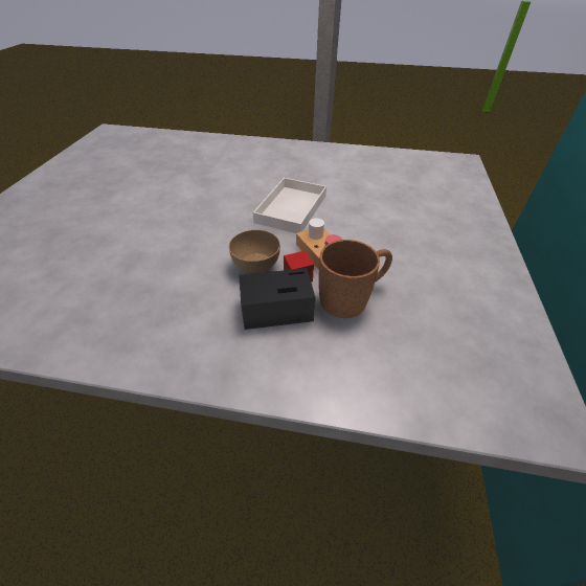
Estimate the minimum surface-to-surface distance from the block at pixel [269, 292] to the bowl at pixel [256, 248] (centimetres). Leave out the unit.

3

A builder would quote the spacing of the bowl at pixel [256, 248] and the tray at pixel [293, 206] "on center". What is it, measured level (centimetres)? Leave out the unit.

18

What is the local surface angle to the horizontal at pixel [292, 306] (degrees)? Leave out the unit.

90

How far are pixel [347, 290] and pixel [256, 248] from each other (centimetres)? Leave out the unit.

21

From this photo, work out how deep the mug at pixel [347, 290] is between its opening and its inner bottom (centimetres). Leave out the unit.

8

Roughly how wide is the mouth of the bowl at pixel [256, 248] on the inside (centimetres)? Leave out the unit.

8

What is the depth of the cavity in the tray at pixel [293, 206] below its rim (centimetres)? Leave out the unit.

2

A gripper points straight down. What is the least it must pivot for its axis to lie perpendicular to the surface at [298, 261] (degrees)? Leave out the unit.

0

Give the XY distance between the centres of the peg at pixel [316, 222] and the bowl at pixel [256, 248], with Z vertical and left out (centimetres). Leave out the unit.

12

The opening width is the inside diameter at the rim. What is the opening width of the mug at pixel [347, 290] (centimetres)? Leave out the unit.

7

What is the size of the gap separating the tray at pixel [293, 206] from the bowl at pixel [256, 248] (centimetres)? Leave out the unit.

7

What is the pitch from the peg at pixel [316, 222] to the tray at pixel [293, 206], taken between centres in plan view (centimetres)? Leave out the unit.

13

